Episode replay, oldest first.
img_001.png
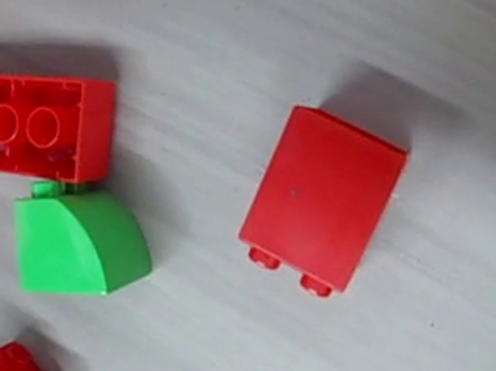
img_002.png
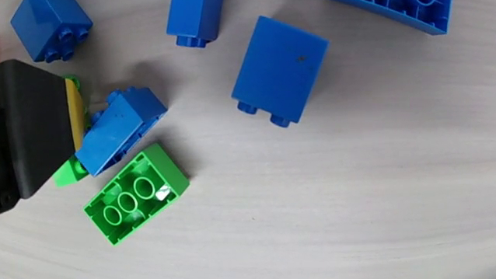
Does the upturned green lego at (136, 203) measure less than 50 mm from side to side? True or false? True.
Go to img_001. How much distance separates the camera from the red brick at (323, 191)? It's about 162 mm away.
